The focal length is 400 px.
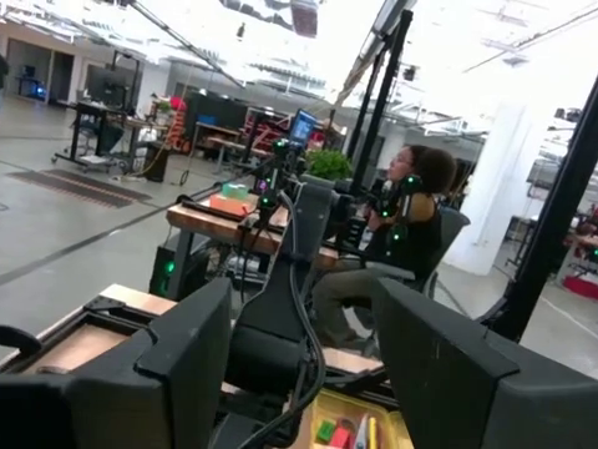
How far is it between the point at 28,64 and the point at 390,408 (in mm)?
6635

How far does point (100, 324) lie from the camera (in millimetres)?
739

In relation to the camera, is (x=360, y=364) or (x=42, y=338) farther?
(x=360, y=364)

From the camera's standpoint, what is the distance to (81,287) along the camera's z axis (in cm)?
259.0

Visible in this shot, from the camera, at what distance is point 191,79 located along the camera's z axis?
546.3 cm

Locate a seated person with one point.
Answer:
(414, 218)

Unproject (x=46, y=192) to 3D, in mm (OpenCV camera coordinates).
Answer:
(-2821, -355, 4311)

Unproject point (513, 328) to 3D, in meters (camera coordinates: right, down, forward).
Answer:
(0.362, 0.176, 0.702)

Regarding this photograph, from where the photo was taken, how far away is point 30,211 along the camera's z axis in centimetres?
364.0

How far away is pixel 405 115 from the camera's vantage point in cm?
534.0

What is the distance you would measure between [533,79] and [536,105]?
0.993 ft

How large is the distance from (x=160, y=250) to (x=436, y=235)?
4.929 ft

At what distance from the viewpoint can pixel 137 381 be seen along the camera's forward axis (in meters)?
0.055

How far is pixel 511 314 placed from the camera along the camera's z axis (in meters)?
0.698

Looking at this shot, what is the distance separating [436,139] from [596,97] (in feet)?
16.605

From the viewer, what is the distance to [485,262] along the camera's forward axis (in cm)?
537.6

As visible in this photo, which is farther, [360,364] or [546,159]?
[546,159]
